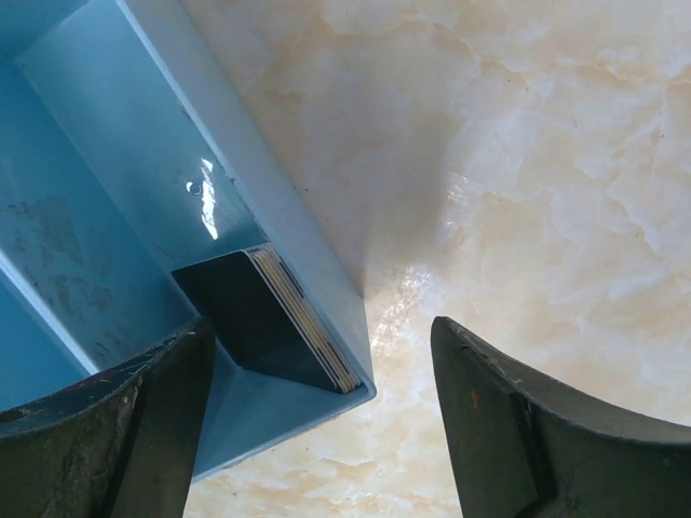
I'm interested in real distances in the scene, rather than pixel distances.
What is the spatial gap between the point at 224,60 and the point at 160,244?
0.083 meters

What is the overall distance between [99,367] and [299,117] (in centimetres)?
11.7

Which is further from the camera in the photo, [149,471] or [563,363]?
[563,363]

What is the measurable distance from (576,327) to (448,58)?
0.129 m

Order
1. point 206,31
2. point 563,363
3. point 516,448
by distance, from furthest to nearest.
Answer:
point 563,363 > point 206,31 > point 516,448

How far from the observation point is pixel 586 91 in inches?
7.02

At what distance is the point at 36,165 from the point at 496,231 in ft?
0.596

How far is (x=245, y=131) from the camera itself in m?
0.168

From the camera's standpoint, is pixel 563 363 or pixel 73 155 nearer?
pixel 73 155

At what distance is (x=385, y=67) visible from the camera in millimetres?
179

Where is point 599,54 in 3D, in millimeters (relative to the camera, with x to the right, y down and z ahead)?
(94, -76, 174)

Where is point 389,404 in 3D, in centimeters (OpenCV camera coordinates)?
(2.1, 7.1, 22.9)

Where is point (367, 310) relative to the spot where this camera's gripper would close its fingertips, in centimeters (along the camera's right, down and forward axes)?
(1.7, 0.2, 6.5)

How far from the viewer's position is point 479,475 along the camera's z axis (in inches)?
3.97

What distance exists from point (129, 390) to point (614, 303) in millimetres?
199

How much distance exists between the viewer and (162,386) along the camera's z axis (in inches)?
3.91

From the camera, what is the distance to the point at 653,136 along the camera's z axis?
0.599 ft

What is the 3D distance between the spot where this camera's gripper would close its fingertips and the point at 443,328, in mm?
38

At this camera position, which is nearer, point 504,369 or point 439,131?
point 504,369

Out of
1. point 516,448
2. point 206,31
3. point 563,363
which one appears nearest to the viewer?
point 516,448

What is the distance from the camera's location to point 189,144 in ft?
0.631

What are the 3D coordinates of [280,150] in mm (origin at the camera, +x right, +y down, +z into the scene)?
(-27, -45, 192)

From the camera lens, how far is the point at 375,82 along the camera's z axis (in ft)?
0.595

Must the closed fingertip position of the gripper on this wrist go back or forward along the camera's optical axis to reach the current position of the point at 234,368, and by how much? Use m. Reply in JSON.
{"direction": "forward", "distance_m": 0.048}

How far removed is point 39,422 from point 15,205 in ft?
0.375

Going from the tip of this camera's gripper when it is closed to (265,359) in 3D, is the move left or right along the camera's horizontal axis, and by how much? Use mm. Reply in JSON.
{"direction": "left", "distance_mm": 24}

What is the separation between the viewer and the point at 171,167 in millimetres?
195
